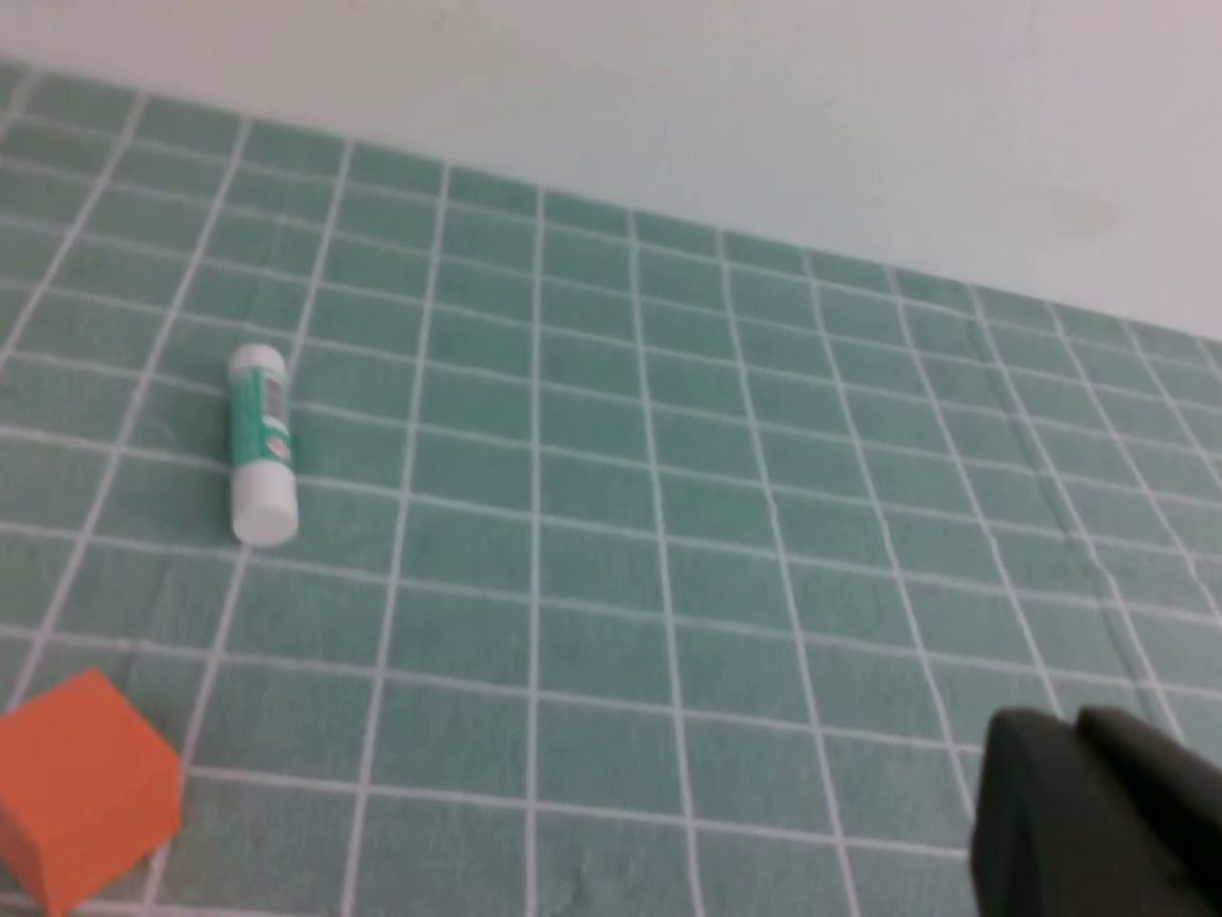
A gripper closing on the glue stick needs an opening of about 19 millimetres.
The z-distance from the camera to the glue stick is 380 millimetres.
